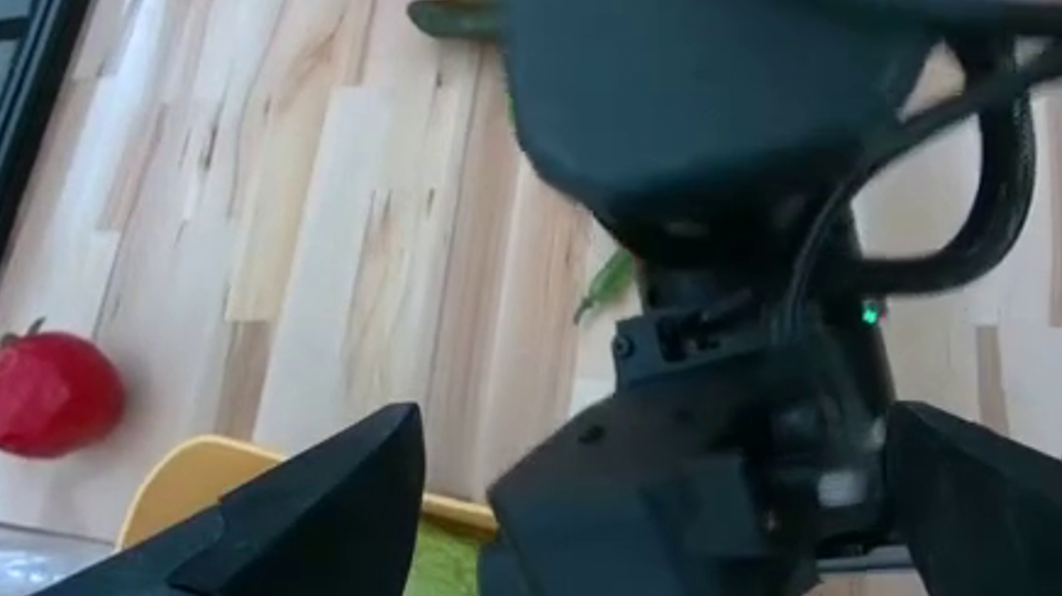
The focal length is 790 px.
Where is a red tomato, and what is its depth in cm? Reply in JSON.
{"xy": [45, 387], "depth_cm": 40.4}
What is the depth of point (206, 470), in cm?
34.3
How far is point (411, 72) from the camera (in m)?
0.472
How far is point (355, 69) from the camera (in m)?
0.485
